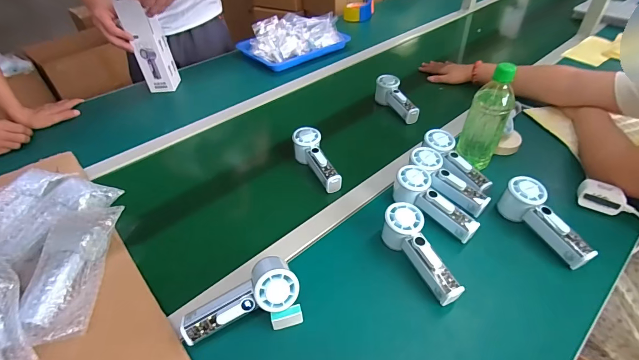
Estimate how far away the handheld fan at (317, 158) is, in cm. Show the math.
Edges: (299, 127), (331, 193)
Physical size ≈ 14.5 cm
Size in pixels = √((331 - 299)² + (193 - 127)²) = 73 px
Focal length ≈ 330 px
Distance from the camera = focal length · physical size / size in pixels = 330 · 14.5 / 73 = 65.5 cm
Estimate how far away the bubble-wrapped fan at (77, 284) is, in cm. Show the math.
Edges: (87, 209), (46, 343)
Physical size ≈ 20.7 cm
Size in pixels = √((87 - 46)² + (343 - 209)²) = 140 px
Distance from the camera = focal length · physical size / size in pixels = 330 · 20.7 / 140 = 48.8 cm
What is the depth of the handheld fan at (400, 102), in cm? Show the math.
Edges: (375, 81), (419, 113)
Physical size ≈ 13.5 cm
Size in pixels = √((419 - 375)² + (113 - 81)²) = 54 px
Distance from the camera = focal length · physical size / size in pixels = 330 · 13.5 / 54 = 82.5 cm
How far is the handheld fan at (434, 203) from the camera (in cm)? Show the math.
Edges: (395, 177), (478, 228)
Physical size ≈ 16.8 cm
Size in pixels = √((478 - 395)² + (228 - 177)²) = 97 px
Distance from the camera = focal length · physical size / size in pixels = 330 · 16.8 / 97 = 57.2 cm
